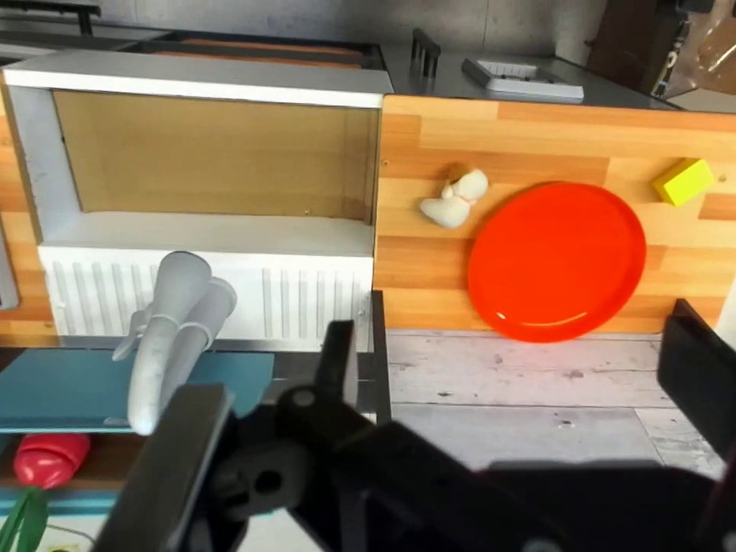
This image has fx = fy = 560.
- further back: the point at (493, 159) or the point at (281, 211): point at (281, 211)
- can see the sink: yes
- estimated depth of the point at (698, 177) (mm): 525
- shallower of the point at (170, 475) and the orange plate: point at (170, 475)
